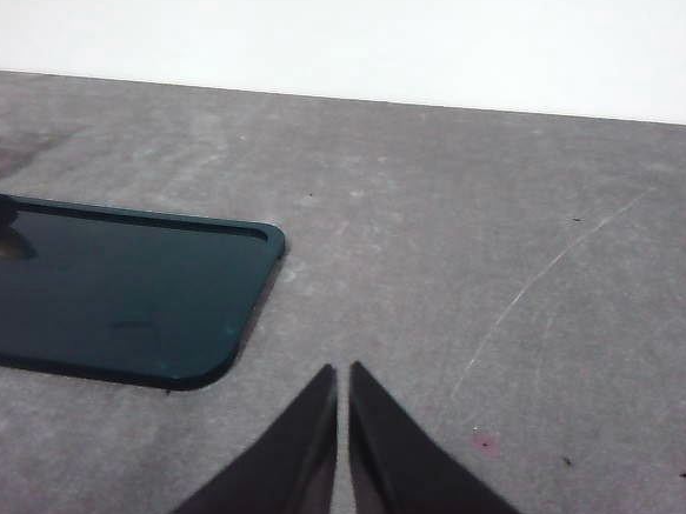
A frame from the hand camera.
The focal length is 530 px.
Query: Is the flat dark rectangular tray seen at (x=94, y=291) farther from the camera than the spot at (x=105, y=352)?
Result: Yes
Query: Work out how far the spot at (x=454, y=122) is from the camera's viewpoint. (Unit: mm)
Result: 634 mm
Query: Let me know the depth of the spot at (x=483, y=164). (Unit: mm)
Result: 532 mm
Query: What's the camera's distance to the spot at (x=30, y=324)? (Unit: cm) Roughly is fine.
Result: 30 cm
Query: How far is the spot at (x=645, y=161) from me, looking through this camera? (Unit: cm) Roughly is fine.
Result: 55 cm
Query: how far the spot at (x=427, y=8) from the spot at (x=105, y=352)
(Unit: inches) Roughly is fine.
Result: 21 in
